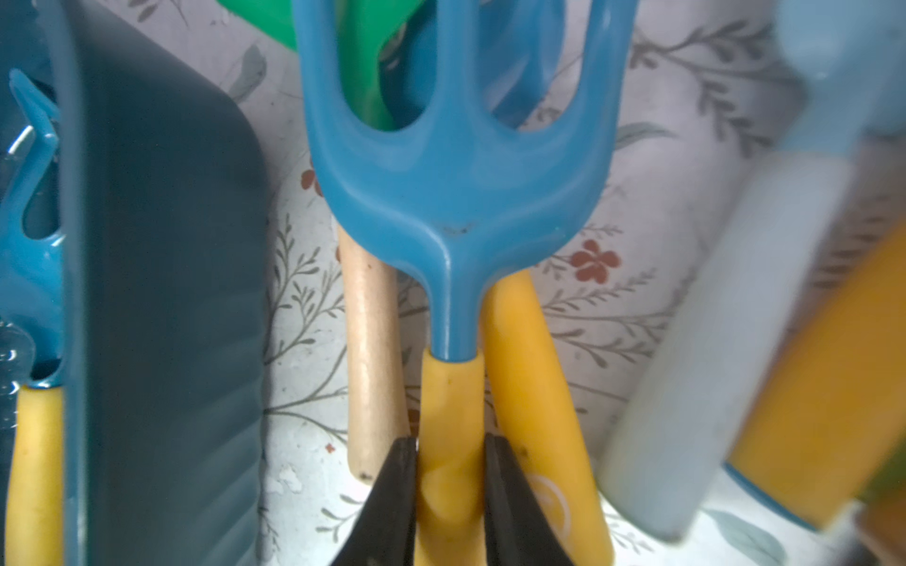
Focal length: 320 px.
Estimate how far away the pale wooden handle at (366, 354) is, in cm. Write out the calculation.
Real size ≈ 1.7 cm
Endpoints: (347, 355), (400, 353)
Size in pixels = √((400 − 347)² + (355 − 353)²) = 53 px
Depth = focal length × real size ÷ size in pixels = 320 × 1.7 ÷ 53 = 10.3 cm
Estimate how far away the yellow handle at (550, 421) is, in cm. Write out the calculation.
Real size ≈ 2.2 cm
Endpoints: (504, 435), (576, 414)
Size in pixels = √((576 − 504)² + (435 − 414)²) = 75 px
Depth = focal length × real size ÷ size in pixels = 320 × 2.2 ÷ 75 = 9.4 cm
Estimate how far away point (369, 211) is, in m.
0.07
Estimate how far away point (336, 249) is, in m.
0.12
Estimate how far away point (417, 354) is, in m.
0.12
